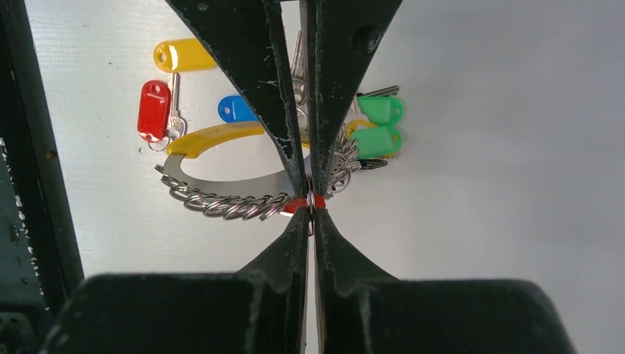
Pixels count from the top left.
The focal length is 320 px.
If a marble started at the red-tagged key @ 155,102 and rolled straight toward the right edge of the photo, would it cross the photo's centre line?
yes

Do you agree or disagree: the gripper isn't to the left of the red-tagged key @ 155,102 in the wrist camera image.
agree

